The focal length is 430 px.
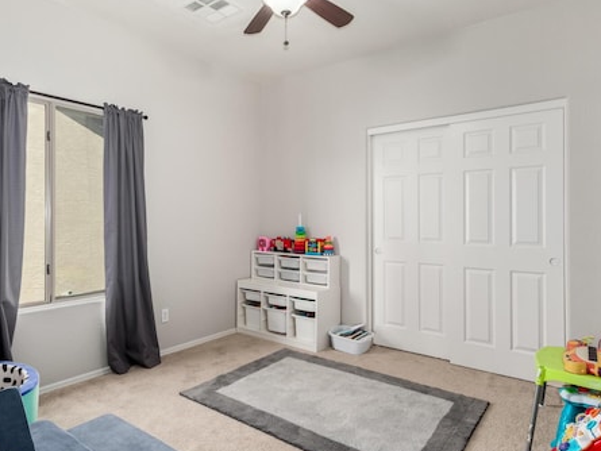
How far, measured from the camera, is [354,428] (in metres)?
2.50

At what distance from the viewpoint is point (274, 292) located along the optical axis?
411cm

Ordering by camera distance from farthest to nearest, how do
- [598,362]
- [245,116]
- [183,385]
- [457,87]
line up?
[245,116] > [457,87] > [183,385] > [598,362]

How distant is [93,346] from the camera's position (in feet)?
10.2

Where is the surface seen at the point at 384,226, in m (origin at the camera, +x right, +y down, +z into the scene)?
(0.75, 0.00, 4.00)

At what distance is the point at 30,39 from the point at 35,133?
617 mm

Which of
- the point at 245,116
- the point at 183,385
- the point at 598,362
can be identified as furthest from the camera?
the point at 245,116

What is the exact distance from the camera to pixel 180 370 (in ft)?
10.7

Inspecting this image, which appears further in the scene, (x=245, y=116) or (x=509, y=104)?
(x=245, y=116)

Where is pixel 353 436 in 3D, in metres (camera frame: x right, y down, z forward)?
(0.28, 1.15, 2.41)

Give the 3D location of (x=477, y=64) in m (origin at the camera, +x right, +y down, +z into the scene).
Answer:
(1.37, -1.27, 3.44)

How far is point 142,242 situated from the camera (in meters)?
3.31

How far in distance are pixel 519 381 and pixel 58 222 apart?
351 centimetres

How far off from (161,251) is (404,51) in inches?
108

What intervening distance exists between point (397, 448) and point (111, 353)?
2.10m

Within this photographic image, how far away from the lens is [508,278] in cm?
341

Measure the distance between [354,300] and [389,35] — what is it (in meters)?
2.36

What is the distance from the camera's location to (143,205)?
131 inches

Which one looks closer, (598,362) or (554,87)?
(598,362)

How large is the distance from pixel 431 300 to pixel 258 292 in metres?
1.60

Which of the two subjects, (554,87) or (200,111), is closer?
(554,87)

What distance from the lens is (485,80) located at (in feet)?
11.2

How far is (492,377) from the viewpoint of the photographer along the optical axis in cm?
336
